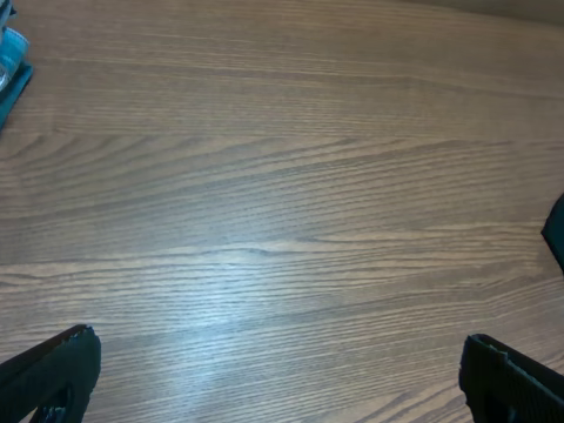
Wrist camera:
Question: How far is the spot at pixel column 504, row 94 from me, looking through this camera (centimetres)?
Answer: Somewhere near 59.4 centimeters.

Question: Is the separation between the spot at pixel column 21, row 259 and the camera under 20 centimeters?
Answer: no

Question: Say the depth of the spot at pixel column 518, row 24. (Unit: centimetres)
Answer: I'd estimate 68.5 centimeters.

Question: What distance separates the spot at pixel column 14, row 311 from the camera (centimetres)?
Answer: 29.6 centimeters or so.

Question: Which is further off, the spot at pixel column 427, row 338 or the spot at pixel column 504, row 129?
Answer: The spot at pixel column 504, row 129, I'd say.

Question: How far does the spot at pixel column 121, row 76 lie from the point of view of this shot (centimetres)?
Answer: It's about 40.0 centimeters away.

